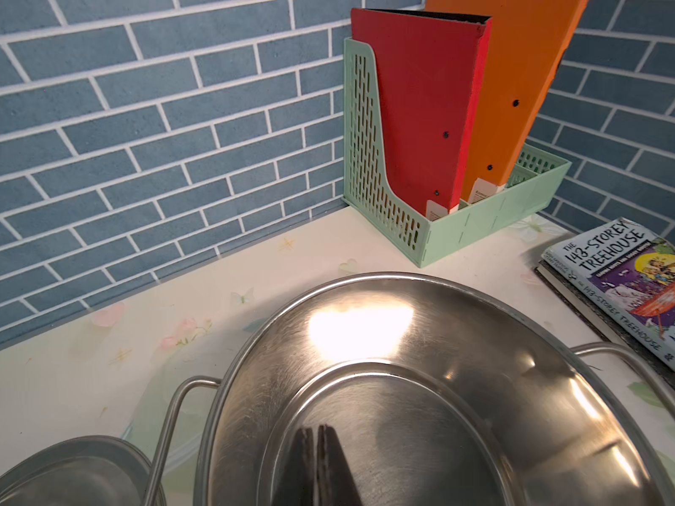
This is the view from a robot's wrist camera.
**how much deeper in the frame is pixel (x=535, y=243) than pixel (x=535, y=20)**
148 mm

